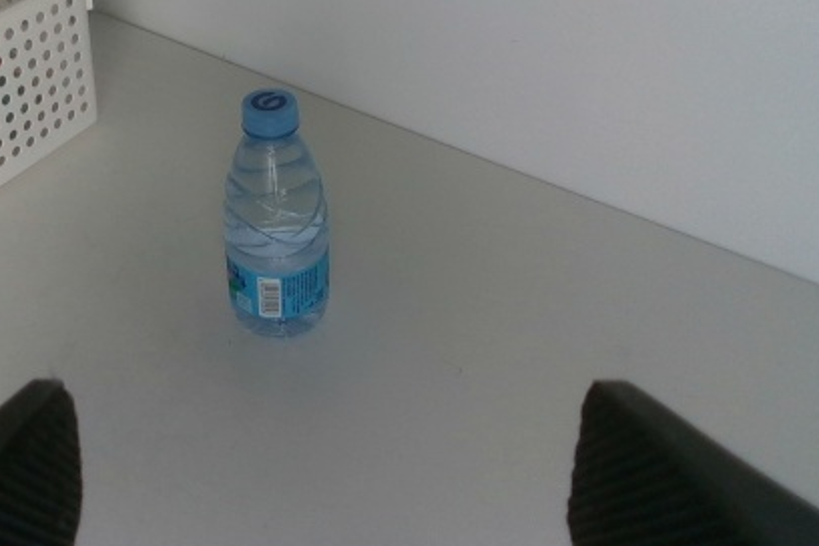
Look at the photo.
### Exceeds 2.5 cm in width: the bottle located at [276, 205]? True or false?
True.

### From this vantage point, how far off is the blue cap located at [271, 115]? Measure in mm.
483 mm.

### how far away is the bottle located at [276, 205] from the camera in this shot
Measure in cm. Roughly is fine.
50 cm.

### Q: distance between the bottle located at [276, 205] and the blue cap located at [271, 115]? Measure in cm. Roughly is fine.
5 cm.

